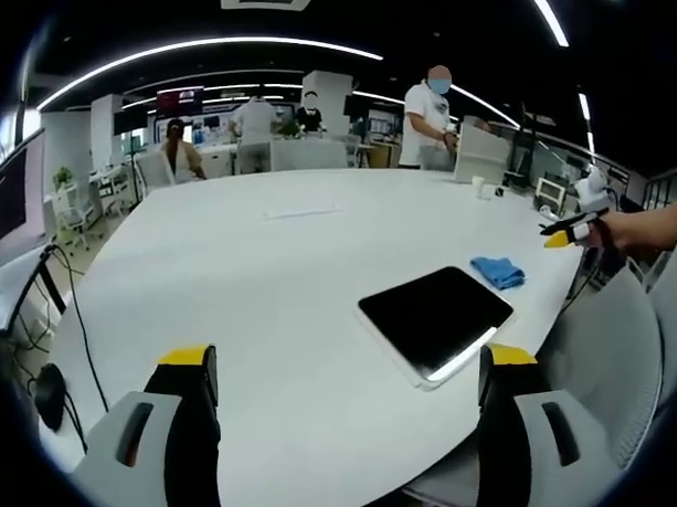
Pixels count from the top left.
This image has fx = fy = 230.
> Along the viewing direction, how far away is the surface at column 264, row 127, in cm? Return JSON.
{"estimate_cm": 226}
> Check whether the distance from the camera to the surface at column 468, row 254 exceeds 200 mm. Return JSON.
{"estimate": true}
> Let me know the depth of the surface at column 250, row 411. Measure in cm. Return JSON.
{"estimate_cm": 19}
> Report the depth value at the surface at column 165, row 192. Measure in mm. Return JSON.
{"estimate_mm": 919}
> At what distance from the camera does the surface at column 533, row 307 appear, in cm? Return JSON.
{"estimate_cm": 33}
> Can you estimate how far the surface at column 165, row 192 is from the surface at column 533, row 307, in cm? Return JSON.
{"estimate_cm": 145}
